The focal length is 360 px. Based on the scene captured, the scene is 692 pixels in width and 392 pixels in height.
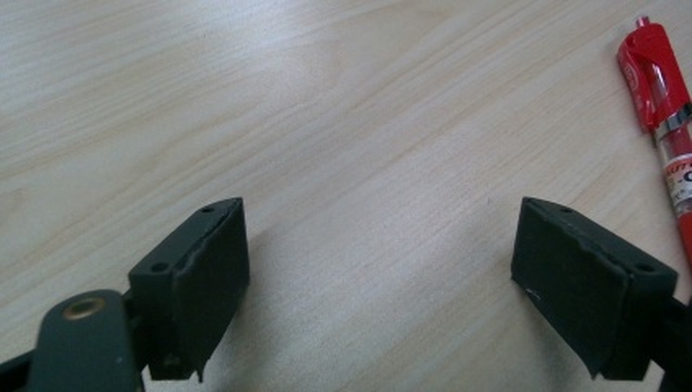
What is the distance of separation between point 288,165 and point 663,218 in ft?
0.40

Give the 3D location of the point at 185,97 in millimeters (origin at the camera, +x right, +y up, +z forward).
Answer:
(-63, 38, 137)

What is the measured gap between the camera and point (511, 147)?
0.13m

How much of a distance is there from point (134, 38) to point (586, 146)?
7.41 inches

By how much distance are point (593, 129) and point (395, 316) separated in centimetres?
10.2

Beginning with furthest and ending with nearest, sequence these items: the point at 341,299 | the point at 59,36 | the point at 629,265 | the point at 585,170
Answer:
the point at 59,36 → the point at 585,170 → the point at 341,299 → the point at 629,265

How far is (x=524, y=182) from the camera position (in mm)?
119

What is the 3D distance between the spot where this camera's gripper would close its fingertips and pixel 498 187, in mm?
43

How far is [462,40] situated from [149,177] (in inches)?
5.39

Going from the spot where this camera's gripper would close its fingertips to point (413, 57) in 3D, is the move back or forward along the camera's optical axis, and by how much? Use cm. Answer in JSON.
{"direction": "forward", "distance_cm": 3.4}

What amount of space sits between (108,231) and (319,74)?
0.09m

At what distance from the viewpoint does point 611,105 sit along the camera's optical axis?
13.6cm

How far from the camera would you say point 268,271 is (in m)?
0.10

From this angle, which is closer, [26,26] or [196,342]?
[196,342]

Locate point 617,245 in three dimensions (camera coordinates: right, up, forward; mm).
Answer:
(51, -9, 66)

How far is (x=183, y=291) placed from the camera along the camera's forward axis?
0.201 feet

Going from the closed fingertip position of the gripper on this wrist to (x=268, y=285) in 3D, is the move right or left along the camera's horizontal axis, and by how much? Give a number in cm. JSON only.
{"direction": "left", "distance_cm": 3.2}

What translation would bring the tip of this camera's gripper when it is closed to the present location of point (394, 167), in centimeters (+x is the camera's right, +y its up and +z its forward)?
(0.7, 1.7, 0.8)

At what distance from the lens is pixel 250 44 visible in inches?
5.97

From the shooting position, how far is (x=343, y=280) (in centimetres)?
10.3

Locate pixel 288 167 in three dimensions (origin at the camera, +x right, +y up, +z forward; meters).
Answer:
(-0.020, 0.010, 0.121)

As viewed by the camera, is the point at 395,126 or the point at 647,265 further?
the point at 395,126

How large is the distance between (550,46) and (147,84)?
0.17 meters

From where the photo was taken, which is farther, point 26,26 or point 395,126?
point 26,26

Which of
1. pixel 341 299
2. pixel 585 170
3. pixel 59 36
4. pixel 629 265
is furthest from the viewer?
pixel 59 36

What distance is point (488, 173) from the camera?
4.74 inches

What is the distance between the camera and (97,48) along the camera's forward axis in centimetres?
15.1
